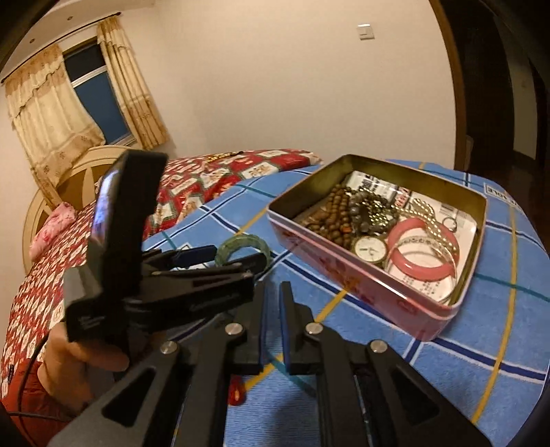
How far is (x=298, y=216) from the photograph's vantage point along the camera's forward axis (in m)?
0.247

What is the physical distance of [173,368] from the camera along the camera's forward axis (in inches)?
2.22

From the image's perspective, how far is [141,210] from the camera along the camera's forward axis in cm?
9.3

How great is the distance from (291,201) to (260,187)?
11.2cm

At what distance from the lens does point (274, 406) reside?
0.345 feet

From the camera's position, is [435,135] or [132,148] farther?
[132,148]

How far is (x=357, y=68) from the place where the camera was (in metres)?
0.804

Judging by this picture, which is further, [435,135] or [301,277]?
[435,135]

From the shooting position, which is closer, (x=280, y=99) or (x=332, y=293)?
(x=332, y=293)

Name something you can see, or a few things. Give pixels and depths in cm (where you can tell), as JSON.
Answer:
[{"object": "tin", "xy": [351, 285], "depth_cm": 15.3}, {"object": "pink bangle", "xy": [421, 251]}]

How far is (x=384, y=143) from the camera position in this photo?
1024mm

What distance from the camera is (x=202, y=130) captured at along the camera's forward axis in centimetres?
208.9

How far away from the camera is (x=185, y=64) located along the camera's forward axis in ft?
4.925

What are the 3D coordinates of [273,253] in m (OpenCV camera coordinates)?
(0.005, 0.020, 0.226)

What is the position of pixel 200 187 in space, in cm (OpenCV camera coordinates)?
(-14.9, -10.4, 43.8)

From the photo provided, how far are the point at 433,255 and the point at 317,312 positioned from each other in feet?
0.397

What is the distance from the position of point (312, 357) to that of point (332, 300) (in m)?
0.099

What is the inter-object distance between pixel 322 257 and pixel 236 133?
75.36 inches
